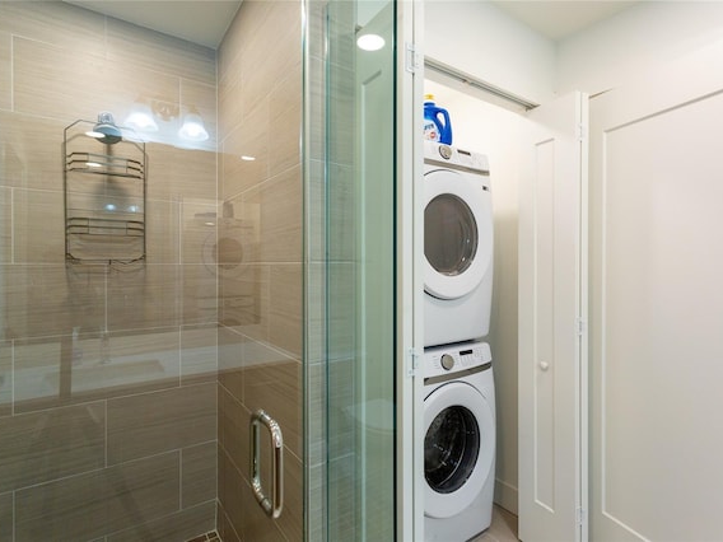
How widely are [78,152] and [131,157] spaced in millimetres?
166

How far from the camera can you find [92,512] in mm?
1431

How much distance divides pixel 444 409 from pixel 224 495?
1.00m

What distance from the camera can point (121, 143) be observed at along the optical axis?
1447 mm

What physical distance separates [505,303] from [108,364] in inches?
71.4

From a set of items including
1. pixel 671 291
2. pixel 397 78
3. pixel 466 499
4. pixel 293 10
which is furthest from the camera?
pixel 466 499

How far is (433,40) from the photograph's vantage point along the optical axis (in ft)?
4.38

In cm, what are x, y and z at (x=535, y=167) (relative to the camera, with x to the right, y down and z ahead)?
(75, -44, 158)

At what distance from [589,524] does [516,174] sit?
5.14ft

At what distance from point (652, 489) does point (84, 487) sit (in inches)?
82.3

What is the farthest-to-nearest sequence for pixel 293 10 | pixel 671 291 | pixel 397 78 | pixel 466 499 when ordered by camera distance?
1. pixel 466 499
2. pixel 671 291
3. pixel 293 10
4. pixel 397 78

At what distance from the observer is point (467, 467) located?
5.21 ft

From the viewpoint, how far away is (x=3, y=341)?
1.27m

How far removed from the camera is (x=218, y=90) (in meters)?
1.61

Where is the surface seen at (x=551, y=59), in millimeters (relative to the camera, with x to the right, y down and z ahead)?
(891, -992, 1720)

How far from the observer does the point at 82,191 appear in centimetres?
139

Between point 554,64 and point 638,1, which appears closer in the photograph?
point 638,1

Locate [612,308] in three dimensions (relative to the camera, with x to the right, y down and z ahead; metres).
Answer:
(0.99, 0.15, 1.44)

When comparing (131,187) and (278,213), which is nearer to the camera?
(278,213)

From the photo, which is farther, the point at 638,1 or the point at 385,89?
the point at 638,1

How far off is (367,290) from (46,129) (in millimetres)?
1359

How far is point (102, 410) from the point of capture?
4.76 feet

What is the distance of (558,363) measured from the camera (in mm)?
1488
